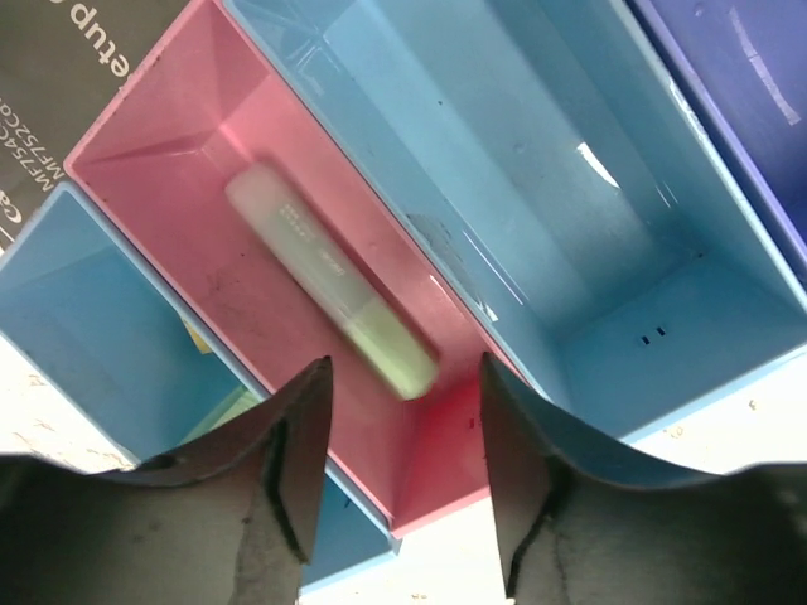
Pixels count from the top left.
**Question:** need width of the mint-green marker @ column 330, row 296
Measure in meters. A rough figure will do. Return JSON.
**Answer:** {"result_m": 0.02}

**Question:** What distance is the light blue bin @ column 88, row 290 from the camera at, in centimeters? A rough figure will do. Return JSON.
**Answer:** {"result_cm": 21}

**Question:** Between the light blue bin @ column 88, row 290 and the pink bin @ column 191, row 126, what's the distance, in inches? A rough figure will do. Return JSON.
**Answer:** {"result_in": 3}

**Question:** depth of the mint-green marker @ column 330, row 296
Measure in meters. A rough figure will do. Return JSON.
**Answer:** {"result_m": 0.21}

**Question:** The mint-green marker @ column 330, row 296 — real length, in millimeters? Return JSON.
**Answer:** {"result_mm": 120}

